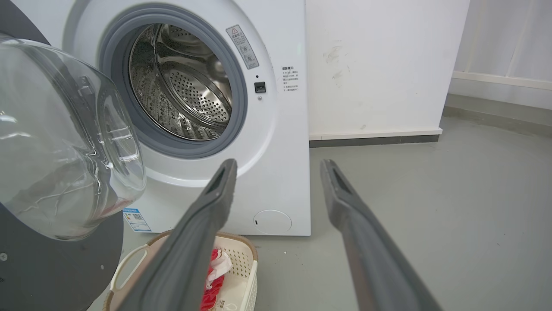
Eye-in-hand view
1. Quick one: the machine @ (280, 172) or the spot at (361, 83), which is farther out from the camera?
the spot at (361, 83)
2. Compute the depth of the basket @ (245, 251) in camera coordinates. Round it.
52 cm
3. Give me the range from the camera to the spot at (145, 84). Round it.
73 cm
4. What's the z-distance of the spot at (348, 53) from the camera? Round it.
91 cm
5. what depth is the spot at (229, 174) at
Round it.
10 cm
